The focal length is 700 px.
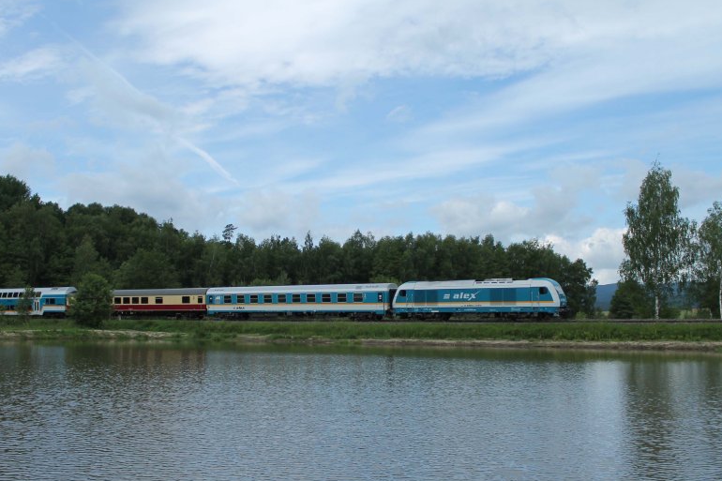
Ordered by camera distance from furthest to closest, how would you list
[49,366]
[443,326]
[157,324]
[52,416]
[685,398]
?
[157,324], [443,326], [49,366], [685,398], [52,416]

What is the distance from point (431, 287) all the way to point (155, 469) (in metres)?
45.9

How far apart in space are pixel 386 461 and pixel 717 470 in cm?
825

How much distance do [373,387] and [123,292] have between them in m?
51.3

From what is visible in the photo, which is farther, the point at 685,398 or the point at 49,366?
the point at 49,366

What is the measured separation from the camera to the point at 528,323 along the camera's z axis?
5612cm

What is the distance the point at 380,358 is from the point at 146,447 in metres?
27.6

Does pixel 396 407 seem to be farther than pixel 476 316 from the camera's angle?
No

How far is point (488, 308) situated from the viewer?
58.8 m

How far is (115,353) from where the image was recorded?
5107 cm

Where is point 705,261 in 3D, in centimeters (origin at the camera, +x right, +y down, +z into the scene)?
(3144, 196, 6544)

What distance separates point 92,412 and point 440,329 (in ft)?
118

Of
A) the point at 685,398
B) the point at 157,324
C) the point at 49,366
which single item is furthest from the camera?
the point at 157,324

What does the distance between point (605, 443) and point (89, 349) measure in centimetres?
4441

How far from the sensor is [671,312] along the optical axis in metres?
69.4

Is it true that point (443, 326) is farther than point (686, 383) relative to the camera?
Yes

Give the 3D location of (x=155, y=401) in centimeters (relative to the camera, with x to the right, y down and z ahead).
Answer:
(-825, 647, 2746)

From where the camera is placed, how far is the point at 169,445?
775 inches

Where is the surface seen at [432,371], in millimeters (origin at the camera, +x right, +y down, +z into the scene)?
(3930, 7238, 38424)

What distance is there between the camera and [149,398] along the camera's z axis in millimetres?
28201

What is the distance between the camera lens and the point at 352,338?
58.4 m

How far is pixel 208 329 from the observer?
212 ft

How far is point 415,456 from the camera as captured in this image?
18792 mm
